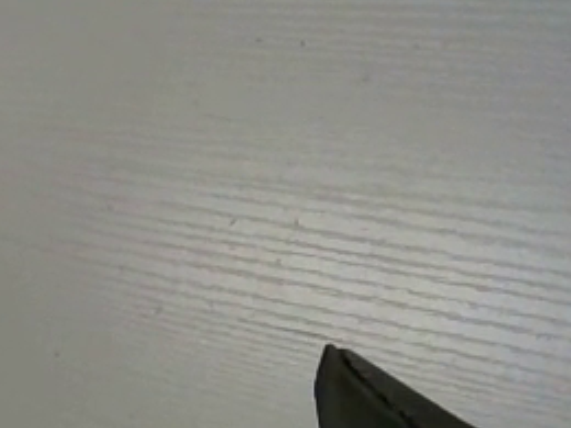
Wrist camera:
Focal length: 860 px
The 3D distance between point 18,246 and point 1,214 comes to 1.4cm.
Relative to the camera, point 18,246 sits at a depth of 27.1cm.
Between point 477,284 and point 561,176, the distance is 3.7cm.
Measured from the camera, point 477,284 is 24.6cm away.
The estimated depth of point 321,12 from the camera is 28.2cm.
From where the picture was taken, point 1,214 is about 27.6cm away.
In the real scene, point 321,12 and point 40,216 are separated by 11.0cm, point to point.
